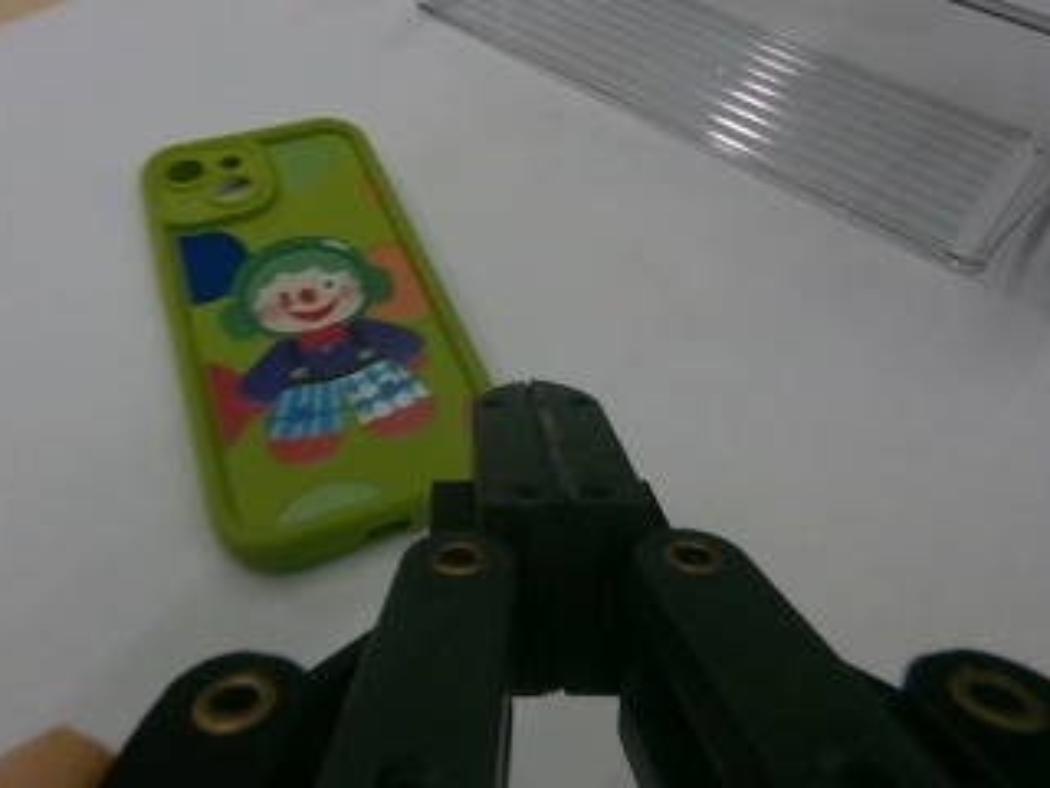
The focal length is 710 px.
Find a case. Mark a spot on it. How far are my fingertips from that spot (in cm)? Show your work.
Where the fingertips would meet: at (533, 441), depth: about 11.4 cm
Case: at (293, 336), depth: about 19.7 cm
Forward = object depth - fingertip depth = 19.7 - 11.4 = 8.3 cm
Right of the fingertips: about -5.9 cm
Down from the fingertips: about -2.3 cm
Straight-line distance = sqrt(forward^2 + right^2 + down^2) = sqrt(8.3^2 + (-5.9)^2 + (-2.3)^2) = 10.4 cm
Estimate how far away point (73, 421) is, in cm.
19.1
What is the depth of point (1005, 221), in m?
0.241
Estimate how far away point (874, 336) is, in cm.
22.2
